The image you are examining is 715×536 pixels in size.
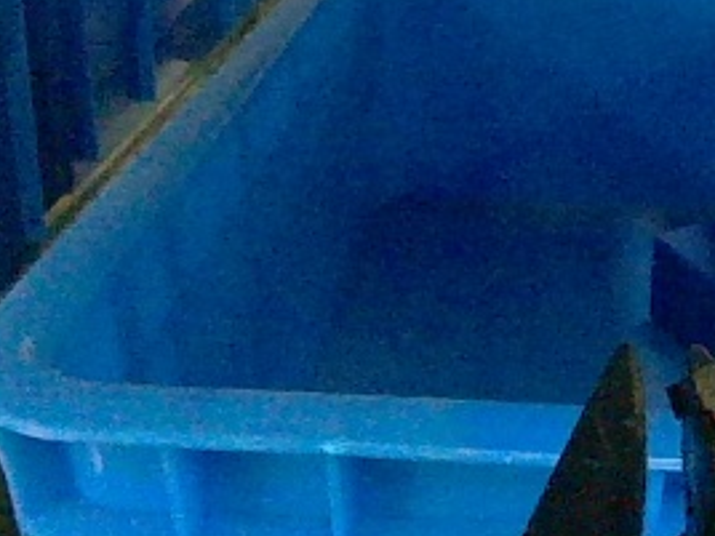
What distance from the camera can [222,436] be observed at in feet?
0.58

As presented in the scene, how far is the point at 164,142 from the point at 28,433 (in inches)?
4.93

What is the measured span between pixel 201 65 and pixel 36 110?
10.88 inches

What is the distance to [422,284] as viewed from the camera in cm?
54.8

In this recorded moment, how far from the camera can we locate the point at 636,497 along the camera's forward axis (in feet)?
0.26

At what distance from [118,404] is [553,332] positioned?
0.35 metres

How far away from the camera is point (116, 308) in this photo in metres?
0.24

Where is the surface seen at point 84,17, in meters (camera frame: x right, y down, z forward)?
(-0.149, -0.140, 0.625)

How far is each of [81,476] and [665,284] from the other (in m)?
0.34

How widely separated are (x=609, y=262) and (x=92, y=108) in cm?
31.0

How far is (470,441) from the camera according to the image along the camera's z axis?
0.565 feet

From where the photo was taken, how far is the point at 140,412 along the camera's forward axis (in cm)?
18.5

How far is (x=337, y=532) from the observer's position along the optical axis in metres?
0.19

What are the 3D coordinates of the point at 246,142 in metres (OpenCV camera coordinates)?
(-0.032, -0.038, 0.331)

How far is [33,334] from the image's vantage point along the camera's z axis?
0.21 metres

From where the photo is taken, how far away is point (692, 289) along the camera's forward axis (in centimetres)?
46.1

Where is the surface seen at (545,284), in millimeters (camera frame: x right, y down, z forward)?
(95, 9, 541)
